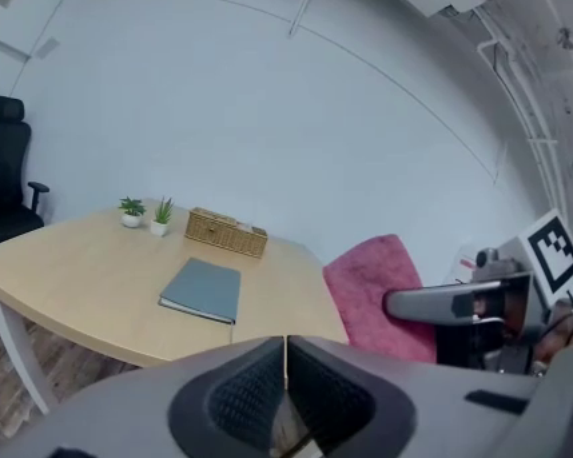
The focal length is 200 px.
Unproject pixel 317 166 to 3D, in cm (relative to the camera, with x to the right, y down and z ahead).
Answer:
(20.1, -41.1, 128.0)

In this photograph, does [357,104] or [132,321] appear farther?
[357,104]

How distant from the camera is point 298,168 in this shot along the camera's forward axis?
4.136ft

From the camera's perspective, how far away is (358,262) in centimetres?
18.9

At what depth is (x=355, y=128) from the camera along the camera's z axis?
1.271 meters

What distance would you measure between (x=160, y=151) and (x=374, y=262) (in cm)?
132.0

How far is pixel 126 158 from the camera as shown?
101.8 centimetres

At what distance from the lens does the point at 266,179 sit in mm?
1238

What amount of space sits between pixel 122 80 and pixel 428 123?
2.260 meters

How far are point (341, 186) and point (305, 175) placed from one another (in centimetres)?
26.8

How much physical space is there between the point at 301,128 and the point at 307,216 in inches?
22.64

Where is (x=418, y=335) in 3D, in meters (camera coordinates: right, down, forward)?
(0.126, 0.101, 0.159)

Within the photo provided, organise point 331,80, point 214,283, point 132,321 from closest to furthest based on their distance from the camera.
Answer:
point 132,321 → point 214,283 → point 331,80

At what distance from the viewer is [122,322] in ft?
0.797

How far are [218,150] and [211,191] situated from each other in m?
0.256

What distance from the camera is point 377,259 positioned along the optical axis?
186mm

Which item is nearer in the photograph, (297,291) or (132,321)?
(132,321)

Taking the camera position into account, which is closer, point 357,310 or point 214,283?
point 357,310

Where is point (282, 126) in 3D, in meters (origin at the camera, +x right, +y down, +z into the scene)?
(-0.022, -0.641, 1.176)

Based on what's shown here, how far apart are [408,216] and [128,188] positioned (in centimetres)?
205.2

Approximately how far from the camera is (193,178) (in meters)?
1.143

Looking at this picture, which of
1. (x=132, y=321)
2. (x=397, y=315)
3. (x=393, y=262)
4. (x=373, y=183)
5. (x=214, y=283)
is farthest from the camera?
(x=373, y=183)

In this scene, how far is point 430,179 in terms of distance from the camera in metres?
1.496
